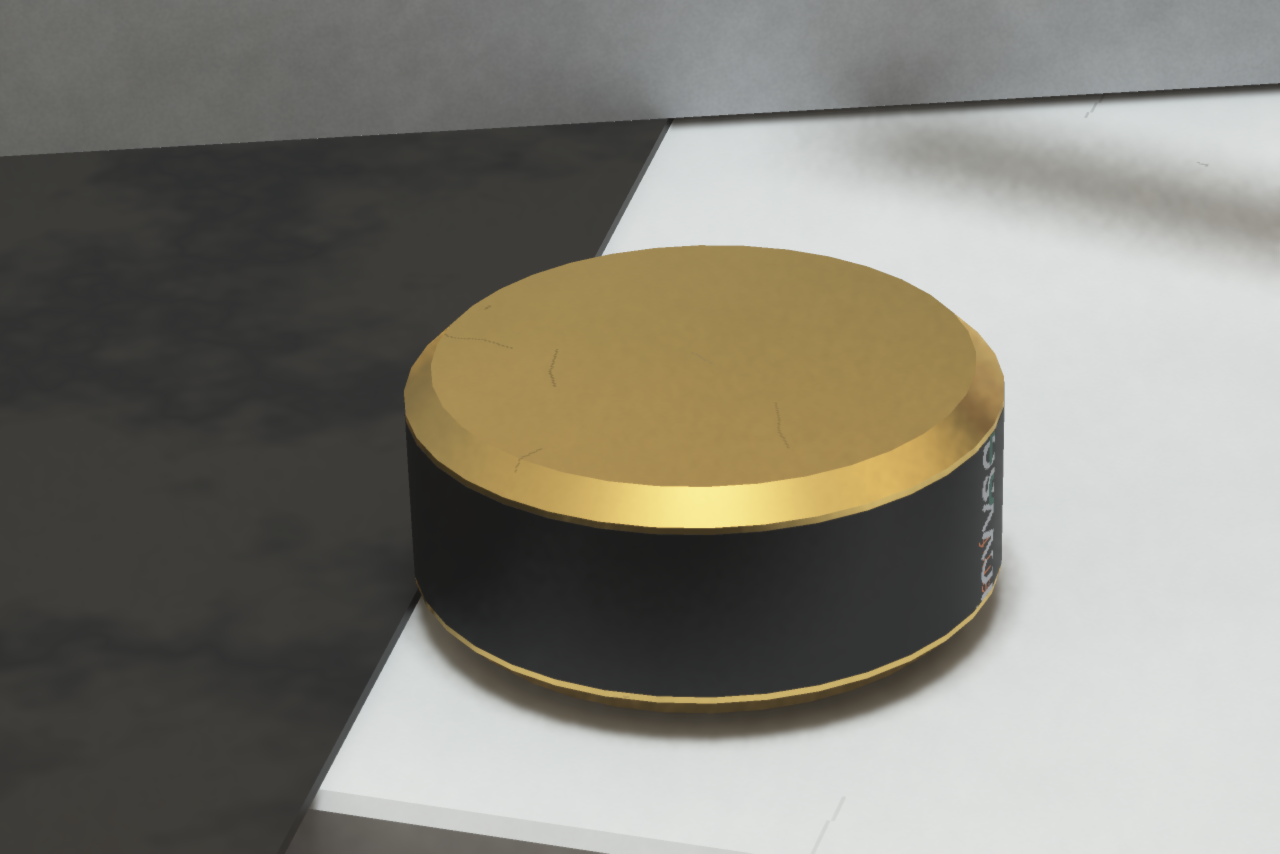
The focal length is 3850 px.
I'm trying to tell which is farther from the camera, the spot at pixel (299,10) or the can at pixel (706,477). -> I'd go with the spot at pixel (299,10).
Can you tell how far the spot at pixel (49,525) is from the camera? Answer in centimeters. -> About 57.8 cm from the camera.
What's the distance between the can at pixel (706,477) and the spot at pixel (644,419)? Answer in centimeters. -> The distance is about 1.9 cm.
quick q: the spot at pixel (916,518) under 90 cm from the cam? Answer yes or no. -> Yes
